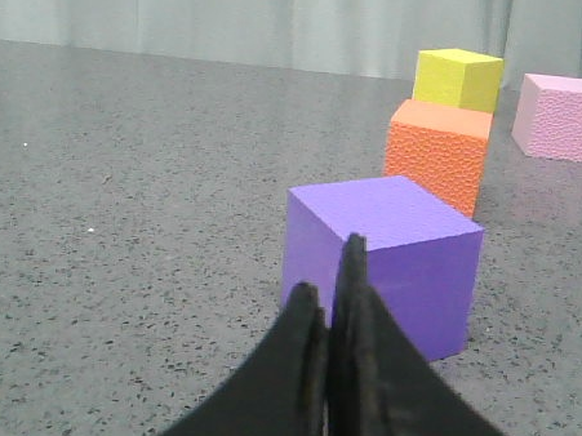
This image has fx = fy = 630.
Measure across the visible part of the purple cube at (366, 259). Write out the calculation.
Actual span ≈ 8.1 cm
Edge pixels: (285, 246), (475, 277)
Apparent span = √((475 − 285)² + (277 − 246)²) = 193 px
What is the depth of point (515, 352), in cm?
27.8
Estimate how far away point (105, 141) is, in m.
0.473
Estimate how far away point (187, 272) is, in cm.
31.1
